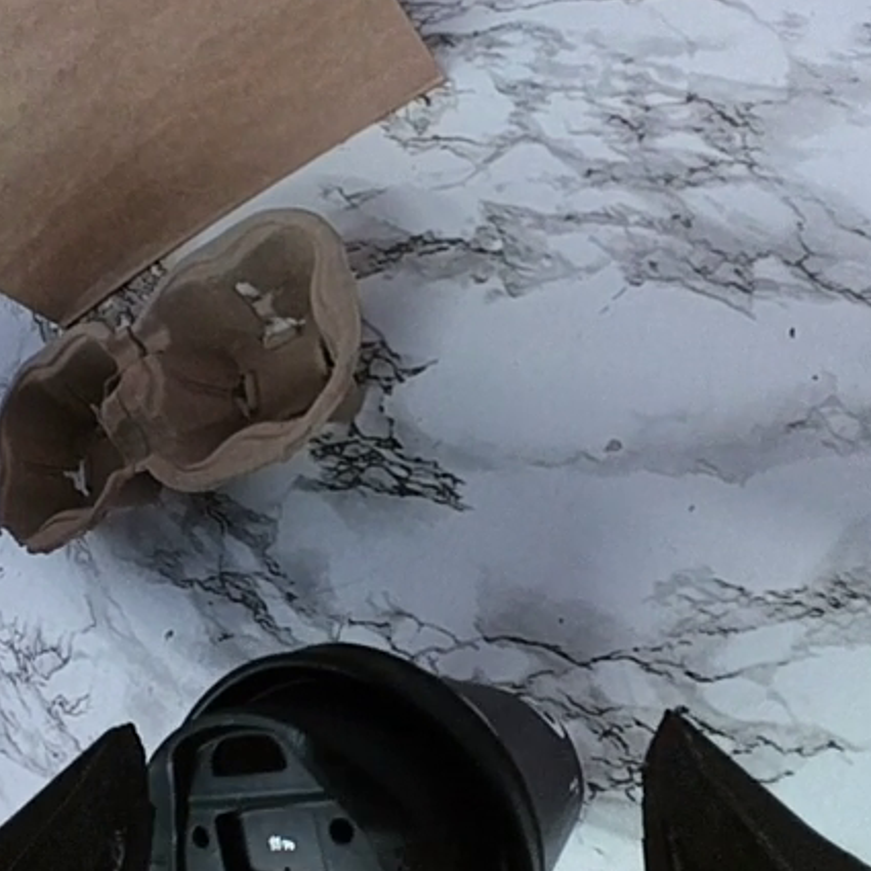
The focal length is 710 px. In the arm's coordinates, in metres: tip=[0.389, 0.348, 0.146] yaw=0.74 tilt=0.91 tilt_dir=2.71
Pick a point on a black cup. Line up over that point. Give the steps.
Black cup: pixel (339, 775)
Going straight down, the gripper lands at: (443, 754)
Offset right in the picture ≈ -0.014 m
Offset up in the picture ≈ -0.003 m
Picture right, in the arm's axes = (cos(yaw), sin(yaw)) = (cos(0.74), sin(0.74)) = (0.738, 0.674)
Picture up, in the arm's axes = (-sin(yaw), cos(yaw)) = (-0.674, 0.738)
Move = offset right × picture right + offset up × picture up = -0.014 × (0.738, 0.674) + (-0.003) × (-0.674, 0.738) = (-0.008, -0.012) m
Target = tip + move = (0.389, 0.348) + (-0.008, -0.012) = (0.381, 0.336) m
Distance to move = √((-0.008)² + (-0.012)²) = 0.014 m
Lined up to begin with (within 0.02 m)? 0.014 < 0.02, so yes
